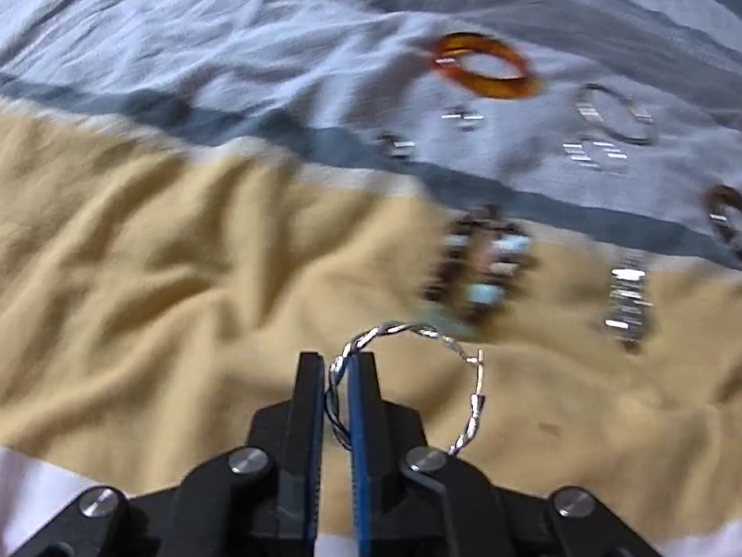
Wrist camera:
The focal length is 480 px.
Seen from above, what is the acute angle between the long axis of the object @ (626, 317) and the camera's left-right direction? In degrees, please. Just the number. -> 65
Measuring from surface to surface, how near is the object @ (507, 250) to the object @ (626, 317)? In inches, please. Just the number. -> 2.1
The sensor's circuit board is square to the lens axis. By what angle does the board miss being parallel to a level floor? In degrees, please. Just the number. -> 33
